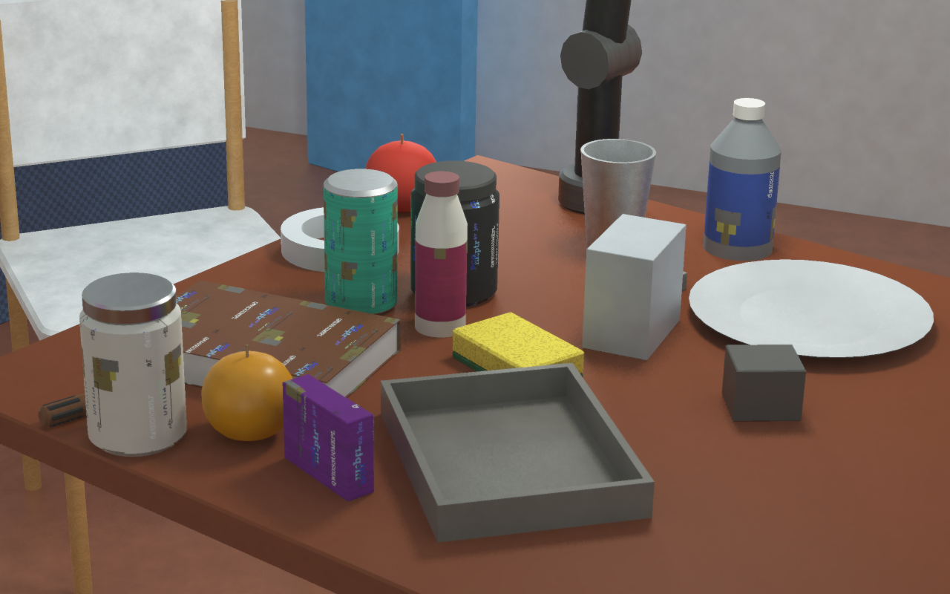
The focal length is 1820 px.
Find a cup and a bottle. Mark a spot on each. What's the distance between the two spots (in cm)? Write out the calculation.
Cup: at (614, 182), depth ≈ 173.0 cm
Bottle: at (441, 258), depth ≈ 158.2 cm
Gap in the image plane ≈ 17.9 cm
Depth gap = 173.0 − 158.2 = 14.8 cm
Straight-line distance = √(gap in the image plane² + depth gap²) = √(17.9² + 14.8²) = 23.2 cm
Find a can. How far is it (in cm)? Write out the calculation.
Position in the image: (361, 240)
Edges: (360, 169), (360, 311)
Apparent size = 311 − 169 = 142 px
Actual size ≈ 12.7 cm
Depth = focal length × actual size / apparent size = 1820 × 12.7 / 142 = 162.8 cm
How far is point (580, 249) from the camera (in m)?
1.809
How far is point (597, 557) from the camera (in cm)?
128.0
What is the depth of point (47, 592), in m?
2.835
